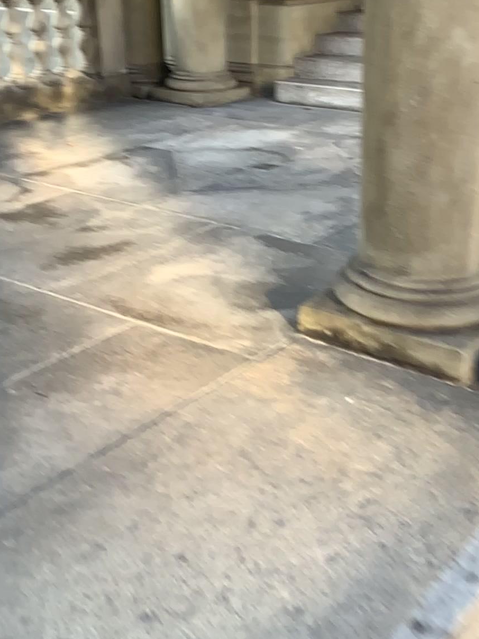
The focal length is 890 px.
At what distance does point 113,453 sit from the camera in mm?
2241

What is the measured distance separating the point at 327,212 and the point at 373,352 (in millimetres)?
1438

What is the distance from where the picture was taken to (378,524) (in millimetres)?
1969

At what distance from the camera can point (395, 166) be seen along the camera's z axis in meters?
2.51

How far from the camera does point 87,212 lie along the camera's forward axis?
4.12 metres

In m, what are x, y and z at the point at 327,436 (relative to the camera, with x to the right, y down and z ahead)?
(0.23, 0.30, 2.31)

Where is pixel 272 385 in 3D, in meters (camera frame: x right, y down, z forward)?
(0.10, 0.19, 2.57)

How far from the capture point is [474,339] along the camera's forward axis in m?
2.61

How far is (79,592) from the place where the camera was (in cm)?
179

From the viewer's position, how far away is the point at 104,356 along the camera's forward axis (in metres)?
2.75

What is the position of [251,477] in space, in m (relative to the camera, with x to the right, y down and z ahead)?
(0.03, 0.37, 2.14)

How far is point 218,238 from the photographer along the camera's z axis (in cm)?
374

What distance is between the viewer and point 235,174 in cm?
462

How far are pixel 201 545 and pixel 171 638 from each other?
0.26 m
